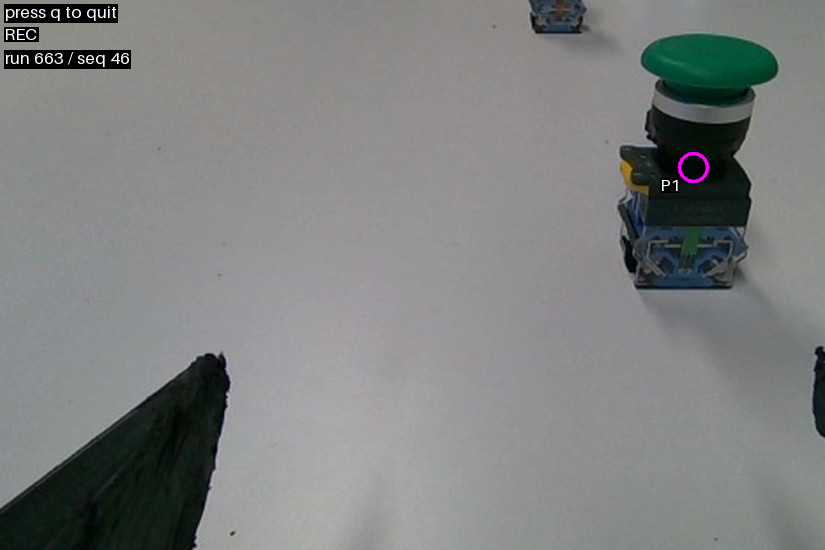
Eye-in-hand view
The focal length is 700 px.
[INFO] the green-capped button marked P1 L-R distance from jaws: right: 2.7 inches
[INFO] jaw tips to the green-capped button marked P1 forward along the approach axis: 4.8 inches
